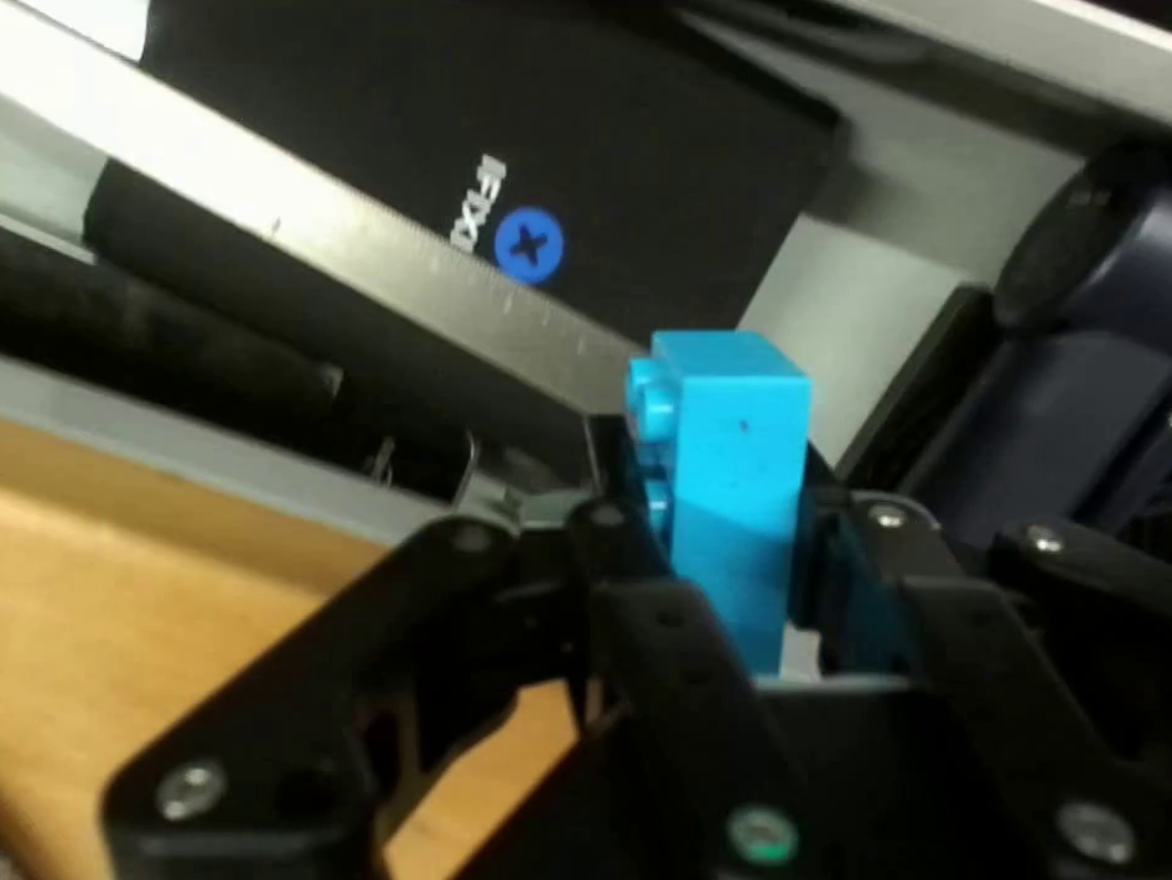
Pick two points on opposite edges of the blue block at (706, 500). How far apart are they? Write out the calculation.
Real size ≈ 2.5 cm
Edge pixels: (645, 497), (798, 506)
Size in the image = sqrt((798 - 645)^2 + (506 - 497)^2) = 153 px
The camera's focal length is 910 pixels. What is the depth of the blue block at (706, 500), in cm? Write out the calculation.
Distance from the camera = focal length * real size / size in the image = 910 * 2.5 / 153 = 14.9 cm
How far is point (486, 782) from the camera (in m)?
0.198
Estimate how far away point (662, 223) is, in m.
0.281
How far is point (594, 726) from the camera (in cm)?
9.2
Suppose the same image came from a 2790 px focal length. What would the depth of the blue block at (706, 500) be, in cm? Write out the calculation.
Distance from the camera = focal length * real size / size in the image = 2790 * 2.5 / 153 = 45.6 cm
